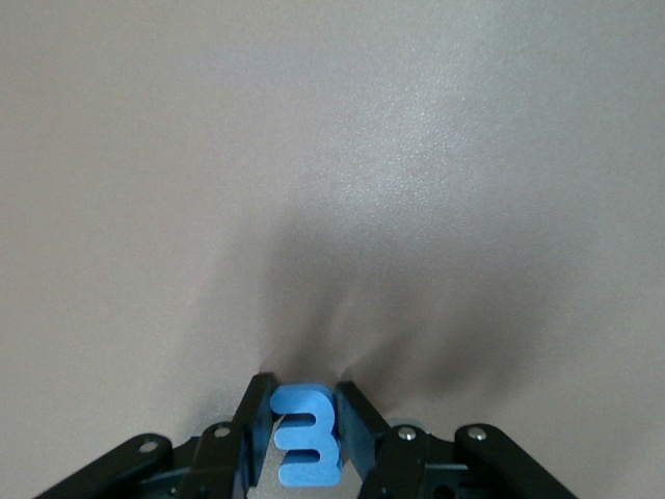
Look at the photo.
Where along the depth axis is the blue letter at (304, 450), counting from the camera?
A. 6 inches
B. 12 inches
A
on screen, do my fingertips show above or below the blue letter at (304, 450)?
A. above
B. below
A
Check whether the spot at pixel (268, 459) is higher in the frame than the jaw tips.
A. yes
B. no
B
